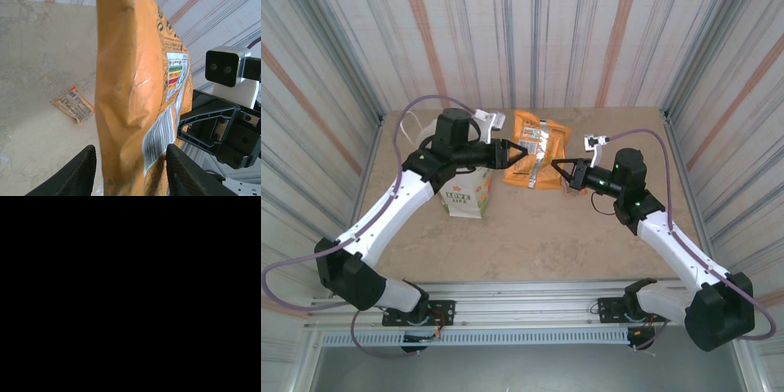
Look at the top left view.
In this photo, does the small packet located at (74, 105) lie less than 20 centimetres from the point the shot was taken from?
no
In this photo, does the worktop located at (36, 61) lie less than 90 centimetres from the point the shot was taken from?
yes
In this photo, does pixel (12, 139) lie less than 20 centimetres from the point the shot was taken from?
no
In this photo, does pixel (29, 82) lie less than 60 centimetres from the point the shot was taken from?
yes
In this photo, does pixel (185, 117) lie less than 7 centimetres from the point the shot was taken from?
no
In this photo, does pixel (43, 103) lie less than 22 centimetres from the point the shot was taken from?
no
